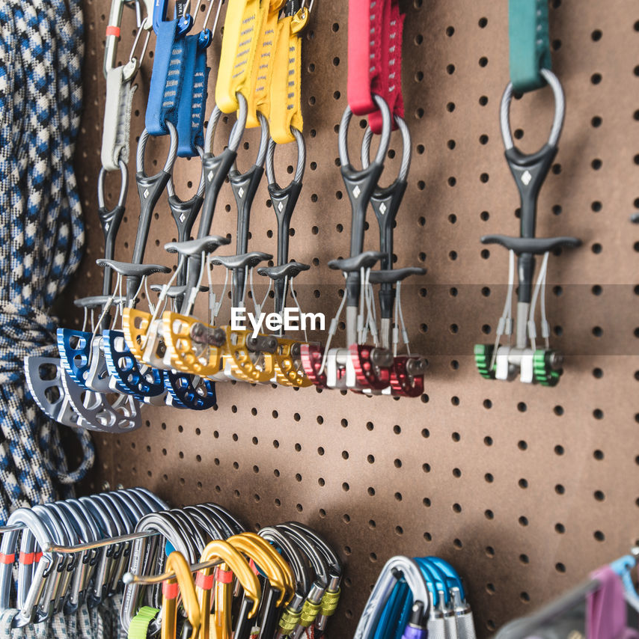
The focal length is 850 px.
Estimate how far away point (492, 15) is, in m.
0.512
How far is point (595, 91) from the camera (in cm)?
47.5
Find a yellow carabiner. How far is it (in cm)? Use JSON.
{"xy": [266, 563], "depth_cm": 51.4}
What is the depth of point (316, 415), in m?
0.593
